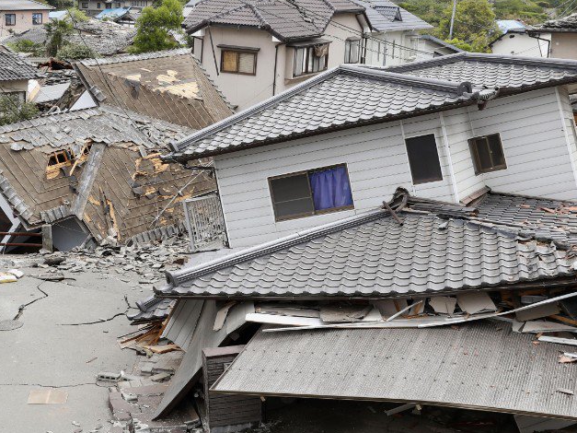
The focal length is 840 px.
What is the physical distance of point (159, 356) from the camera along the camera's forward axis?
14184mm

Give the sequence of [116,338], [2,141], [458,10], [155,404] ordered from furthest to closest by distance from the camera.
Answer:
[458,10]
[2,141]
[116,338]
[155,404]

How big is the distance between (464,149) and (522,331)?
451 cm

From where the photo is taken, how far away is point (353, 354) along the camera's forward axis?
1037 centimetres

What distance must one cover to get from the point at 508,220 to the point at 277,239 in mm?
3523

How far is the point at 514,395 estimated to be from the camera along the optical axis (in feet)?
30.2

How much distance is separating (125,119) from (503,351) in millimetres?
18028

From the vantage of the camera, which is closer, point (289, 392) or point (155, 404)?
point (289, 392)

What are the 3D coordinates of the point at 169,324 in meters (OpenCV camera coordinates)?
(-1.89, 1.73, 13.30)

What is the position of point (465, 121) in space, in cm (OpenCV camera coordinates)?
(300, -163, 1474)

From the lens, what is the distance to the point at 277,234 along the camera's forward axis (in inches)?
568

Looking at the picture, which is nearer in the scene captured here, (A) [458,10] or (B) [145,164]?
(B) [145,164]

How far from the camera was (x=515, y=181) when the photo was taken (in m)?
15.2

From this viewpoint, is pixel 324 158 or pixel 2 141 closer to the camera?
pixel 324 158

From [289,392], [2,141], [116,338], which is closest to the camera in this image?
[289,392]

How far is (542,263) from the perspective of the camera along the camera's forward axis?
11117 mm

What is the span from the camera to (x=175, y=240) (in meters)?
22.5

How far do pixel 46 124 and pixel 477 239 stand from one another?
15051mm

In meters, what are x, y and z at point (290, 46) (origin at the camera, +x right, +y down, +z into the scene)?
(0.07, -7.69, 38.22)

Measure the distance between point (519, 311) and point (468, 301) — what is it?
63cm

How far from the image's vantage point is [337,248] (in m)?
12.7

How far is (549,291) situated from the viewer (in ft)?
36.9

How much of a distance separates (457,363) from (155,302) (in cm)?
640
